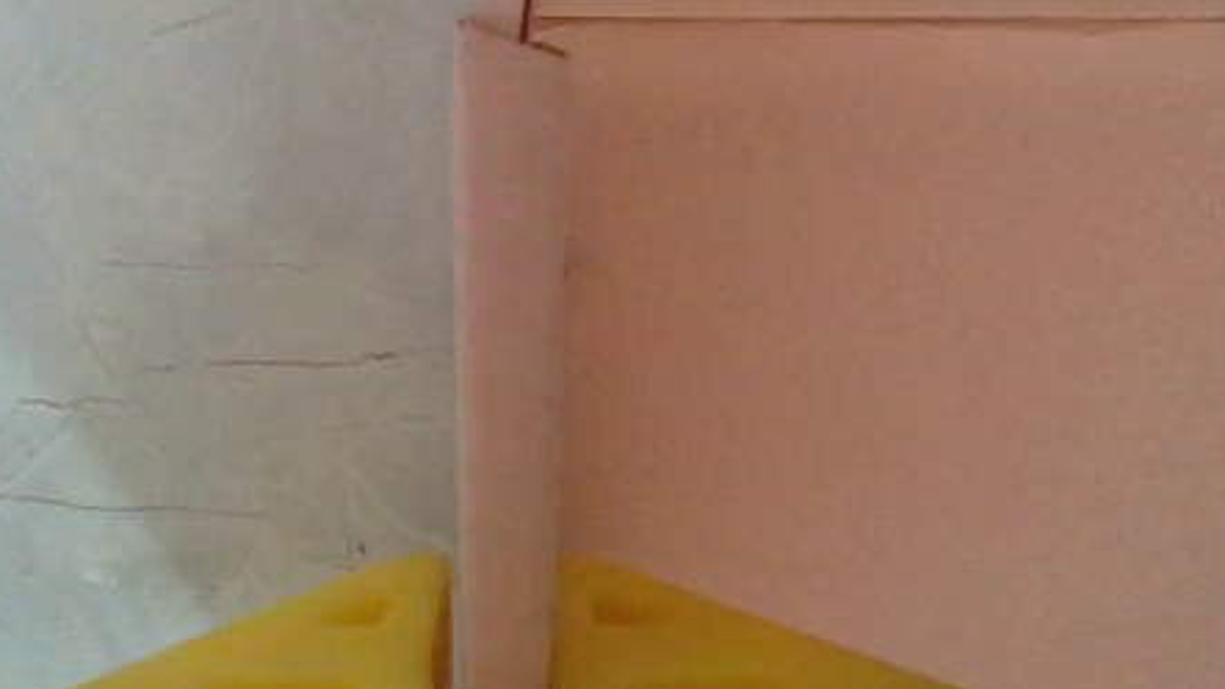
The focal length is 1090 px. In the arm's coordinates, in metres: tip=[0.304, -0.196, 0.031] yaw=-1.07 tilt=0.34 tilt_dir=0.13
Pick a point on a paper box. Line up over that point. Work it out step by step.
Paper box: at (924, 148)
Spot straight below the gripper: (491, 611)
Offset right in the image ≈ 0.043 m
Offset up in the image ≈ 0.038 m
Image right, in the arm's axes = (cos(yaw), sin(yaw)) = (cos(-1.07), sin(-1.07)) = (0.480, -0.877)
Image up, in the arm's axes = (-sin(yaw), cos(yaw)) = (0.877, 0.480)
Move = offset right × image right + offset up × image up = 0.043 × (0.480, -0.877) + 0.038 × (0.877, 0.480) = (0.054, -0.019) m
New position = tip + move = (0.304, -0.196) + (0.054, -0.019) = (0.358, -0.215) m
Length of the move = √(0.054² + (-0.019)²) = 0.057 m
Lined up to begin with (within 0.02 m)? 0.057 ≥ 0.02, so no
